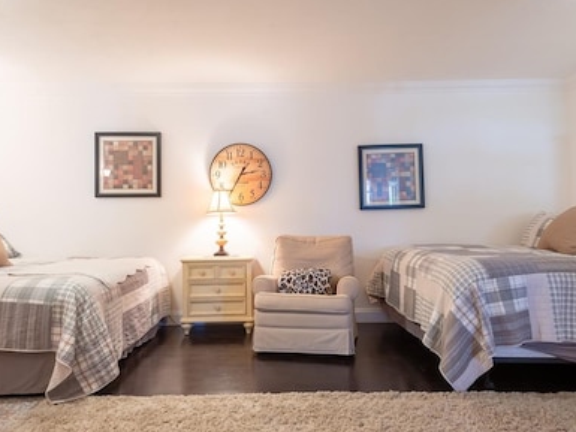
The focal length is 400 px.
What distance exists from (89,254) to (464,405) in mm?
3389

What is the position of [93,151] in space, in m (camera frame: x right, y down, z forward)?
(-1.90, -0.63, 3.85)

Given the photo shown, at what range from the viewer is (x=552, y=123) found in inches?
158

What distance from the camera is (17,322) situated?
2150 millimetres

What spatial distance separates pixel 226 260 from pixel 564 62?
11.2ft

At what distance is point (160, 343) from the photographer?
3.24 metres

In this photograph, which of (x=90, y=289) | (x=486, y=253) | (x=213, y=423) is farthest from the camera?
(x=486, y=253)

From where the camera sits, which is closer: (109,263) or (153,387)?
(153,387)

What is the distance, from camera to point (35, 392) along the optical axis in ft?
7.20

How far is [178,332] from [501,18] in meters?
3.49

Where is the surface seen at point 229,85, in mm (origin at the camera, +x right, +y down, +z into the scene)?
(-576, -1279, 3893)

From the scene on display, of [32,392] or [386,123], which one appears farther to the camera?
[386,123]

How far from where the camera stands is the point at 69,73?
3.55 metres

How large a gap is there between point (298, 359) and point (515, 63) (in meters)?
3.10

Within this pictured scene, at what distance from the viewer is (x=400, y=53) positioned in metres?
3.23

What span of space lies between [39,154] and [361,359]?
11.4 ft

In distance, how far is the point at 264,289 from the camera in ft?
10.0

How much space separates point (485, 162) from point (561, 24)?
1.43m

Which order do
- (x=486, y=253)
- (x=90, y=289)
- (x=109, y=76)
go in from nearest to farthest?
(x=90, y=289), (x=486, y=253), (x=109, y=76)

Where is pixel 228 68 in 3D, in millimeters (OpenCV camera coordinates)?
(-525, -1294, 3458)

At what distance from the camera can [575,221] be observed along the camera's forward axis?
304 centimetres

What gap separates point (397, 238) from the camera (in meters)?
3.98

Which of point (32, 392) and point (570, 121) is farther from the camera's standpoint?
point (570, 121)
